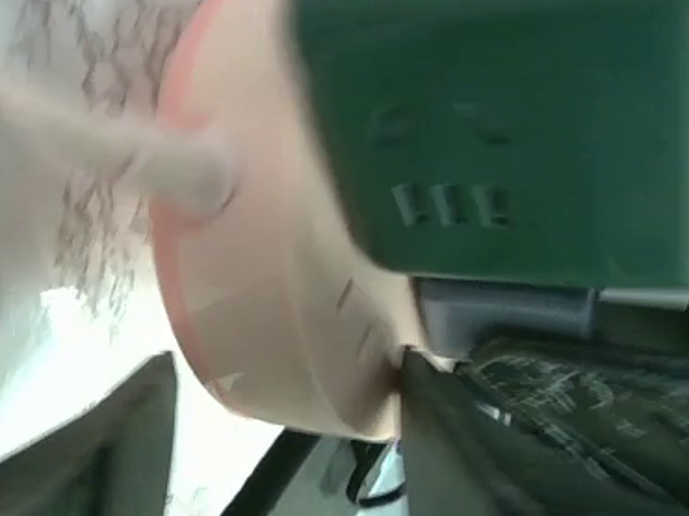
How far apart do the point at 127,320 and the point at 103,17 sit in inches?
2.77

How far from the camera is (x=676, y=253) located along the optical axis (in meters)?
0.10

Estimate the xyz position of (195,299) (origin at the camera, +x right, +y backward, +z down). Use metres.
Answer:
(-0.025, -0.121, 0.007)

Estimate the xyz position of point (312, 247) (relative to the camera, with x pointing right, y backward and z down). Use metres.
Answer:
(-0.005, -0.115, -0.002)

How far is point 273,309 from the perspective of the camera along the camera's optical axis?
115 mm

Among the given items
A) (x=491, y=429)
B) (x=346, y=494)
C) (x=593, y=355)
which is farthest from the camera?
(x=346, y=494)

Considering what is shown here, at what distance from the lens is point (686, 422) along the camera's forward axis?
14.1 cm

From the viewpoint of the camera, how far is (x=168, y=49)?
0.15 metres

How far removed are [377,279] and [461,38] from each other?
0.06m

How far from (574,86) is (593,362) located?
0.08 metres

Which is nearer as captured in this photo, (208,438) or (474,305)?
(474,305)

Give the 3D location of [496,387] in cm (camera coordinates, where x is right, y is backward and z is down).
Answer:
(3.2, -15.7, 2.8)

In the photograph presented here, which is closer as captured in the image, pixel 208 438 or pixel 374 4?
pixel 374 4

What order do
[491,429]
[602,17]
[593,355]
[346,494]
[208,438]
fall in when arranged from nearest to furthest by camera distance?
[602,17]
[491,429]
[593,355]
[208,438]
[346,494]

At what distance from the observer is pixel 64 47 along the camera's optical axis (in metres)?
0.13

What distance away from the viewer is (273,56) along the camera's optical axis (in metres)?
0.12

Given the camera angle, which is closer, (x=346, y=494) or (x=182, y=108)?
(x=182, y=108)

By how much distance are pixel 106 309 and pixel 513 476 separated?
107 mm

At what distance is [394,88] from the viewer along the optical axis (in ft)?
0.29

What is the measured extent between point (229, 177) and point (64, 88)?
0.135 ft

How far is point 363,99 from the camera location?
0.09m

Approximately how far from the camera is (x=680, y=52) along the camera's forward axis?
0.08 m

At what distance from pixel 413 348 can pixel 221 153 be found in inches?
2.45
